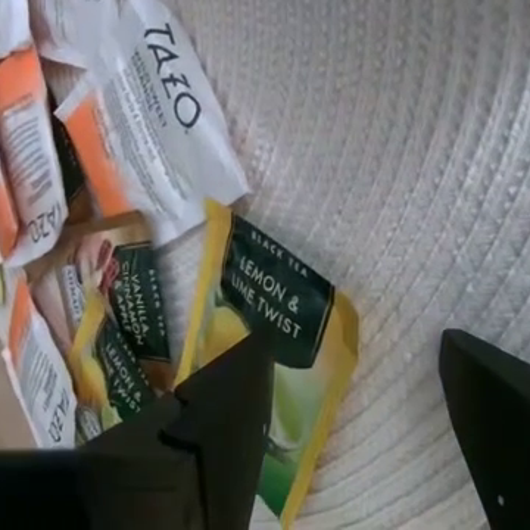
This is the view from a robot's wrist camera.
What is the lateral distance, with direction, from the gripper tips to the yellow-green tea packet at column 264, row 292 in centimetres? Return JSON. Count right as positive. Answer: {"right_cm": -2.6}
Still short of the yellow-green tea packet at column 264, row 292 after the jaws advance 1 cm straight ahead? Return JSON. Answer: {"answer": true}
